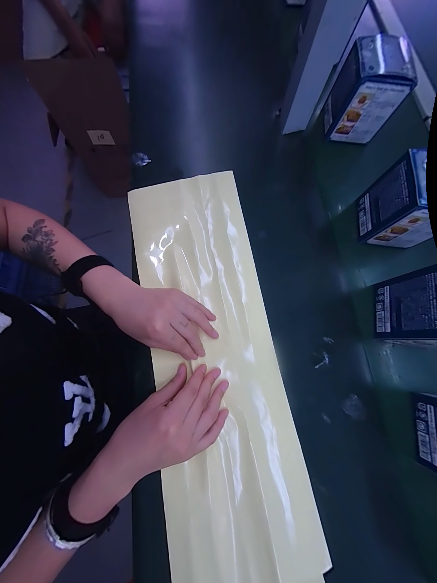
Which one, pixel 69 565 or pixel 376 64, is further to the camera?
pixel 69 565

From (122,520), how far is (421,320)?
1439 mm

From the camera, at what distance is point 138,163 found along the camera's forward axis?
33.2 centimetres

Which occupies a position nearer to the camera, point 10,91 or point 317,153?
point 317,153

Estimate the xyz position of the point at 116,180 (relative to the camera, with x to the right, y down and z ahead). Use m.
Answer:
(-0.540, -0.586, 1.047)

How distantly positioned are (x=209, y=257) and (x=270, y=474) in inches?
10.68

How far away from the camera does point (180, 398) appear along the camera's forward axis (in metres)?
0.207

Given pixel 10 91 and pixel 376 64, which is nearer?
pixel 376 64

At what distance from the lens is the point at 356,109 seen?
0.310 metres

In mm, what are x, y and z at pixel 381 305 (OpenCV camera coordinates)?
(227, 20, 276)

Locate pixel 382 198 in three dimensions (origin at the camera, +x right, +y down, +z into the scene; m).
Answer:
(0.225, -0.127, 0.272)

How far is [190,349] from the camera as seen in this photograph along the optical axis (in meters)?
0.234

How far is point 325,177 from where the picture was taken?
0.458 m

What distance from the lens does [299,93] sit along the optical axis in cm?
30.1

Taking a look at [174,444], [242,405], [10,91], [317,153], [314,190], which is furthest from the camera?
[10,91]

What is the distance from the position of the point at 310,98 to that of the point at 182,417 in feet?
1.565

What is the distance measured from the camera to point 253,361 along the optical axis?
0.894 ft

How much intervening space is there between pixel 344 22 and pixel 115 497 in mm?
584

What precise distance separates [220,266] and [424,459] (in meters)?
0.344

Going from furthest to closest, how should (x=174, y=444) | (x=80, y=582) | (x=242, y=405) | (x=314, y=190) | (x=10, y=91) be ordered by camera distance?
(x=80, y=582)
(x=10, y=91)
(x=314, y=190)
(x=242, y=405)
(x=174, y=444)

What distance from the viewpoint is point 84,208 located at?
3.649ft

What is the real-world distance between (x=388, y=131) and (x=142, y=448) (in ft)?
1.874

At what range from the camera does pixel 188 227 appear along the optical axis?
0.297 m
